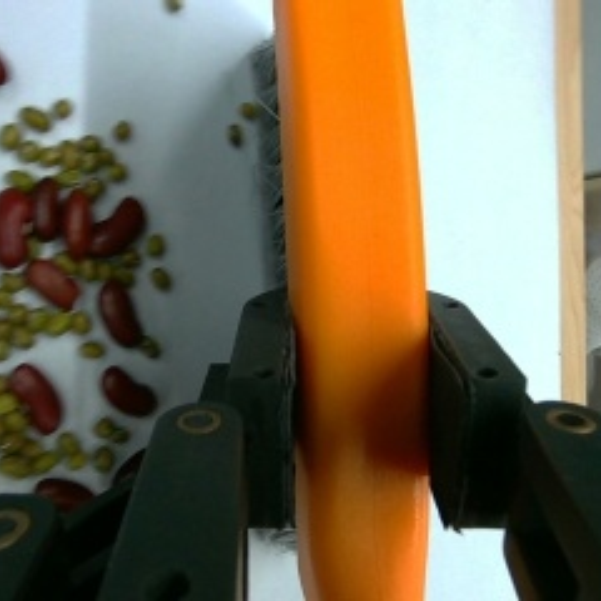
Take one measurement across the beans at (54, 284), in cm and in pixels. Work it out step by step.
Real size: about 1.1 cm
Edge pixels: (30, 264), (74, 301)
Apparent size = sqrt((74 - 30)^2 + (301 - 264)^2) = 57 px
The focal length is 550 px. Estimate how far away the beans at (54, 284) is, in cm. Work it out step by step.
Depth = focal length * real size / apparent size = 550 * 1.1 / 57 = 10.6 cm
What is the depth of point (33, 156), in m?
0.114
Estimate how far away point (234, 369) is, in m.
0.075
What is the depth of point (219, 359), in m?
0.144
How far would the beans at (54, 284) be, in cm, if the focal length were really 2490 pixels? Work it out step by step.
Depth = focal length * real size / apparent size = 2490 * 1.1 / 57 = 48.1 cm
